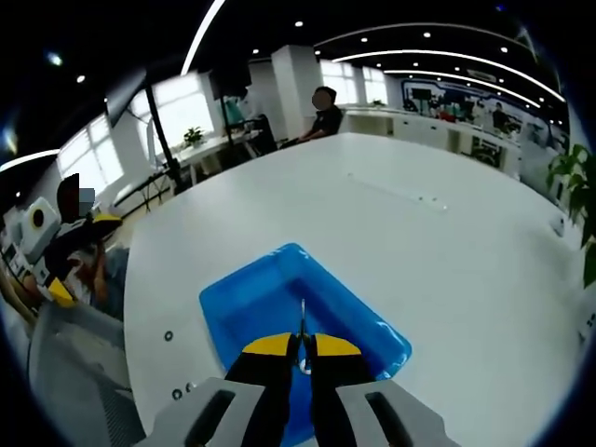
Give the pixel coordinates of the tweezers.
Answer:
[302,324]

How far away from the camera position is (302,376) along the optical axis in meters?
0.147

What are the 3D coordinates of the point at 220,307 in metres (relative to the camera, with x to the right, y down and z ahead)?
(-0.088, 0.076, 0.193)

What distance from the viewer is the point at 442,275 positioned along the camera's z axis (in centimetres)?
20.6

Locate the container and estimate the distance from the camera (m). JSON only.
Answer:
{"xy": [247, 298], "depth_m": 0.213}

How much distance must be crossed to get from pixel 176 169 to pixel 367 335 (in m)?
1.009

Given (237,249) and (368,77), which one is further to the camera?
(368,77)

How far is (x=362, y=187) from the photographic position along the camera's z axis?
42.1cm

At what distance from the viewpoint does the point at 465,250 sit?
0.226m

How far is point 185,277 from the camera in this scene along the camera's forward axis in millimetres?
280

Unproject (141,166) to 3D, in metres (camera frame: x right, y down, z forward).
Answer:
(-3.132, -1.409, 2.720)

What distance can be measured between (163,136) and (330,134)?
1.477 meters

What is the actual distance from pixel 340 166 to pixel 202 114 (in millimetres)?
4079

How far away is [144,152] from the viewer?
8.724 feet

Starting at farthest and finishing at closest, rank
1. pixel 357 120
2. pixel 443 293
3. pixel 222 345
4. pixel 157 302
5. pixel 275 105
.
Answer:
pixel 275 105
pixel 357 120
pixel 157 302
pixel 443 293
pixel 222 345

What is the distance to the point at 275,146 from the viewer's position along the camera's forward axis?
246.1cm

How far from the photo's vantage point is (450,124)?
5.384ft

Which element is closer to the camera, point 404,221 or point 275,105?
point 404,221

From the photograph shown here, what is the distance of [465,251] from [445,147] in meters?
2.316
